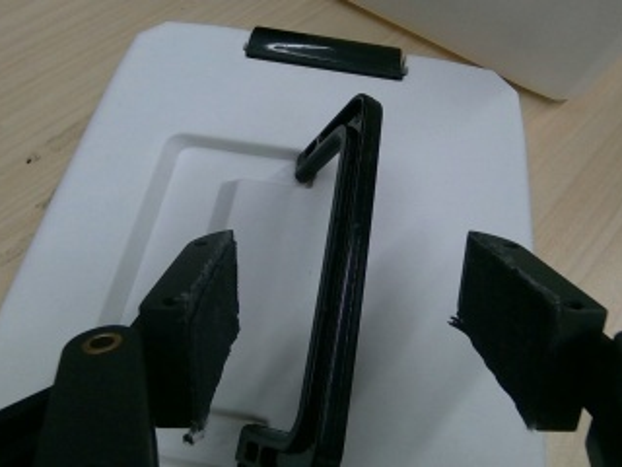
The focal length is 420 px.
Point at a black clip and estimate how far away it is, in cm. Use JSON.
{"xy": [325, 51], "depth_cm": 18.2}
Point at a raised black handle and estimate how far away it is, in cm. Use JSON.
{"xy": [348, 242], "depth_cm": 10.2}
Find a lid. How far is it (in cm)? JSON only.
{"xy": [455, 176], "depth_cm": 16.6}
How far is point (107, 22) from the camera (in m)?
0.23
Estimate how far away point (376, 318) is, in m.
0.15
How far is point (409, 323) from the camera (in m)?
0.14
